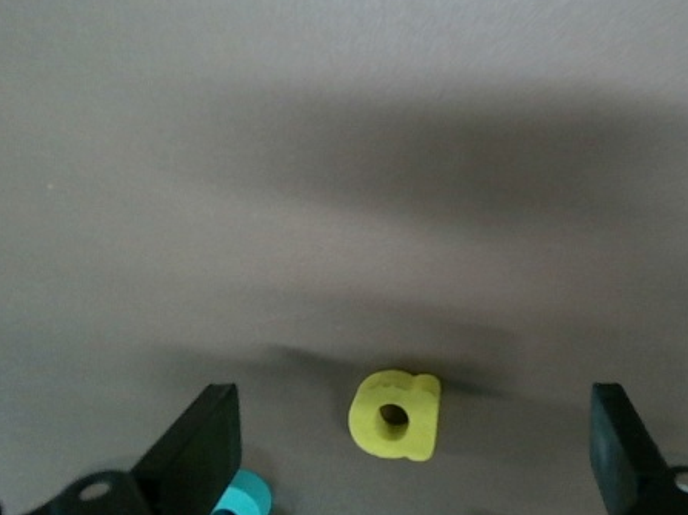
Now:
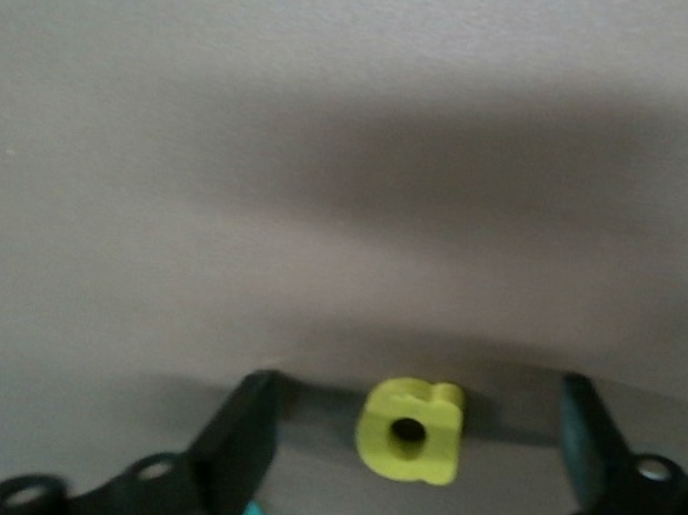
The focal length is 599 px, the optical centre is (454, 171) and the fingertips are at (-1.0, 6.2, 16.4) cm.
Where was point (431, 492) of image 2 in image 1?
[415, 468]
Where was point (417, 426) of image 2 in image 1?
[401, 411]
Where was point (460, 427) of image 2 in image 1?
[441, 409]
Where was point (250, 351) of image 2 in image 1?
[252, 324]
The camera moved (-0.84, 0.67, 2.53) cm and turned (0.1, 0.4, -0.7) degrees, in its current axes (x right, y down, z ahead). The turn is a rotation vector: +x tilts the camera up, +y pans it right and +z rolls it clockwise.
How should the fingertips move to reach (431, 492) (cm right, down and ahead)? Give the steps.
In image 1: (415, 468)
Lens distortion: small
Corrected for the turn = (415, 468) rotated by (-0.1, -0.4, 0.7) degrees = (407, 469)
Parallax in x = 407 − 431 = -24 px
Pixels from centre = 407 − 454 = -47 px
Depth = (focal length × move right − pixels from centre × move ahead) / parallax = (599 × (-0.84) − (-47) × 2.53) / (-24) = (-503.16 − (-118.91)) / (-24) = -384.25 / (-24) = 16.0 cm
Right of the camera = (x − centre x) × depth / focal length = (431 − 454) × 16.0 / 599 = -0.6 cm
Down from the camera = (y − centre y) × depth / focal length = (492 − 171) × 16.0 / 599 = 8.6 cm
From the fingertips = (right, down, depth) − fingertips = (-0.6, 8.6, 16.0) − (-1.0, 6.2, 16.4) = (0.4, 2.4, -0.4) cm
Would closing now pinch that exact spot? no
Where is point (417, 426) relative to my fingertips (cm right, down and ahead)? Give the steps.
In image 1: (401, 411)
Lens distortion: small
Corrected for the turn = (401, 411) rotated by (-0.1, -0.4, 0.7) degrees = (394, 412)
Parallax in x = 394 − 417 = -23 px
Pixels from centre = 394 − 454 = -60 px
Depth = (focal length × move right − pixels from centre × move ahead) / parallax = (599 × (-0.84) − (-60) × 2.53) / (-23) = (-503.16 − (-151.8)) / (-23) = -351.36 / (-23) = 15.3 cm
Right of the camera = (x − centre x) × depth / focal length = (417 − 454) × 15.3 / 599 = -0.9 cm
Down from the camera = (y − centre y) × depth / focal length = (426 − 171) × 15.3 / 599 = 6.5 cm
From the fingertips = (right, down, depth) − fingertips = (-0.9, 6.5, 15.3) − (-1.0, 6.2, 16.4) = (0.1, 0.3, -1.1) cm
Would closing now pinch that exact spot? yes
